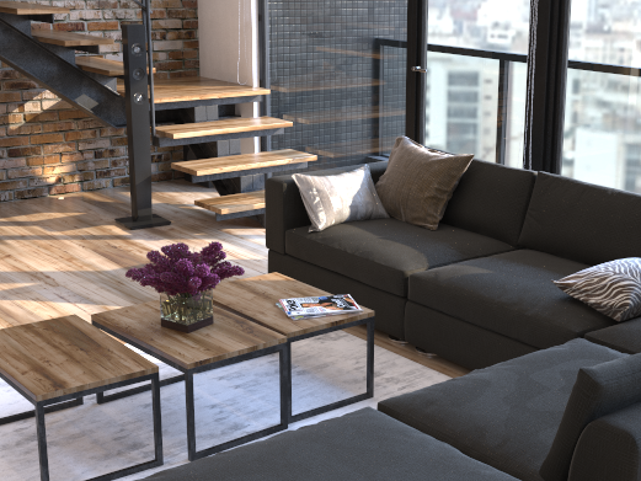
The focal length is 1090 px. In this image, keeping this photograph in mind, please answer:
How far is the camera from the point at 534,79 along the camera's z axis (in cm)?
551

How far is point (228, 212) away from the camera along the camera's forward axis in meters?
6.47

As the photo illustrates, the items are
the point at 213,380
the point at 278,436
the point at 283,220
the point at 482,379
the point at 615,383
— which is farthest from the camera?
the point at 283,220

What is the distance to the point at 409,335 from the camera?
15.2 ft

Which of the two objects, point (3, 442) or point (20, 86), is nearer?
point (3, 442)

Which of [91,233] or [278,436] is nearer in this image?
[278,436]

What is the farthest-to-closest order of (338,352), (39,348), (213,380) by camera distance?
(338,352) > (213,380) > (39,348)

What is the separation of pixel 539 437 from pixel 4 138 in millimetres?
5265

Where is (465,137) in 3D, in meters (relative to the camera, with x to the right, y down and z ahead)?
(0.81, -0.58, 6.07)

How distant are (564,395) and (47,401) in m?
1.56

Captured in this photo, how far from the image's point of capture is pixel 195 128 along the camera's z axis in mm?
6961

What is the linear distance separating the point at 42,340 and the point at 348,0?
357 cm

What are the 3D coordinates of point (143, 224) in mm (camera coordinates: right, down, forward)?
(-1069, -96, 6783)

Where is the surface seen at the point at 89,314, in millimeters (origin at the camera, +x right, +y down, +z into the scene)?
(-1066, 344, 5192)

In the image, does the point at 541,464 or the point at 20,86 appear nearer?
the point at 541,464

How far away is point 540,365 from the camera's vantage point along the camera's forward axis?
11.3 ft

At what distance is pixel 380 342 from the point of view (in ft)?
15.7

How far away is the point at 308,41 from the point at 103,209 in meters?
1.71

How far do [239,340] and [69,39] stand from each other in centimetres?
337

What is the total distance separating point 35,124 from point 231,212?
1778mm

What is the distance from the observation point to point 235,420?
13.1 feet

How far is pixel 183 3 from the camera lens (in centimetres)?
791

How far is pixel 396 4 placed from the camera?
6.34 metres
